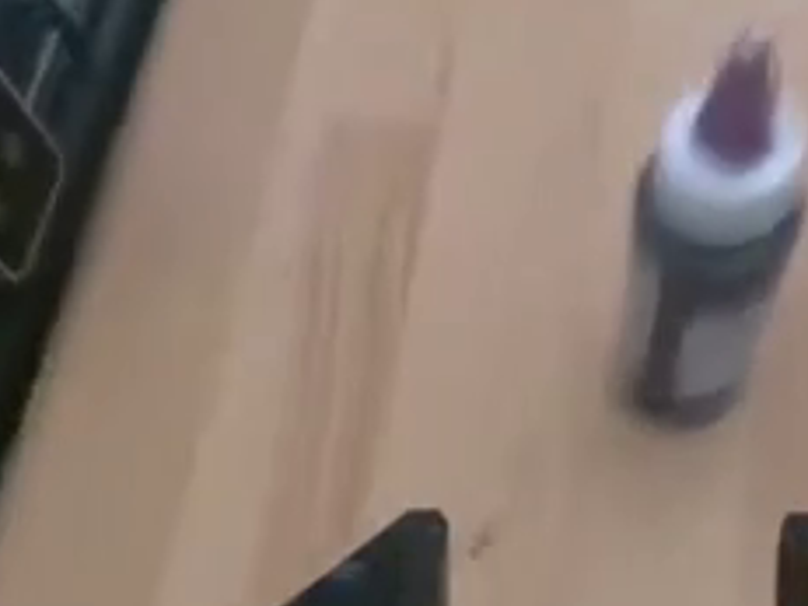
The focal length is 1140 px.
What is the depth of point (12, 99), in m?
0.285
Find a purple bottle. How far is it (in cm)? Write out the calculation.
Pixel: (718, 183)
Endpoints: (636, 223), (796, 238)
Size in the image = √((796 − 636)² + (238 − 223)²) = 161 px
Real size ≈ 3.2 cm
Distance from the camera = focal length × real size / size in the image = 1140 × 3.2 / 161 = 22.7 cm
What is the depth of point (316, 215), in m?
0.320
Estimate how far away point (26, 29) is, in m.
0.319
